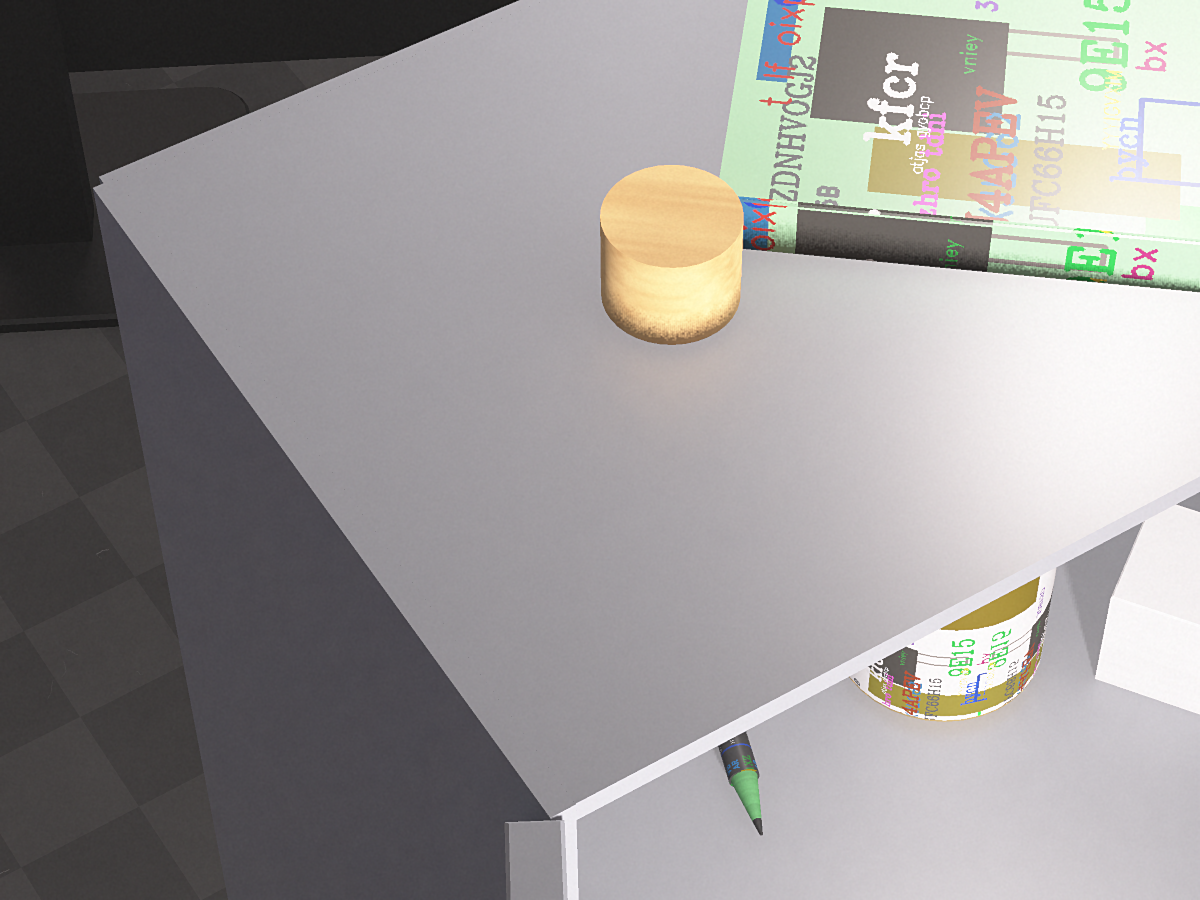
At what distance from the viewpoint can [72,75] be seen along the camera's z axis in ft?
5.638

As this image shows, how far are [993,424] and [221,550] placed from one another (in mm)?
240

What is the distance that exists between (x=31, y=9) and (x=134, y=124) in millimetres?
186

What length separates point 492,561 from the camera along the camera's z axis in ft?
2.513

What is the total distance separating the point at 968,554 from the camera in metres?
0.766

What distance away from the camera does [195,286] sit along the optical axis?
0.827 metres

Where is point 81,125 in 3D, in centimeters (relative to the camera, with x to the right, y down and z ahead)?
(-28.2, -17.6, 167.8)

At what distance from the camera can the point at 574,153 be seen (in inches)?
33.78

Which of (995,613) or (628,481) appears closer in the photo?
(628,481)

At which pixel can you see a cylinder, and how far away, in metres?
(671, 254), 0.792 metres

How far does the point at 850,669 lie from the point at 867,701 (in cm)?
33.8

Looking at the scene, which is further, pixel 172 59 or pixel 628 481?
pixel 172 59

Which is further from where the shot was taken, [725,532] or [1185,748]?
[1185,748]

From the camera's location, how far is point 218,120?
1680 mm

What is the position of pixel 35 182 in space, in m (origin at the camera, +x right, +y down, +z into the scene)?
(-0.290, -0.138, 1.587)

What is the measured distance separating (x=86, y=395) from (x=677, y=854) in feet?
2.031

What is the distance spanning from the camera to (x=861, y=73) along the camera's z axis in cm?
85.0

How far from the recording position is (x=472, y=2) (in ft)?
5.080
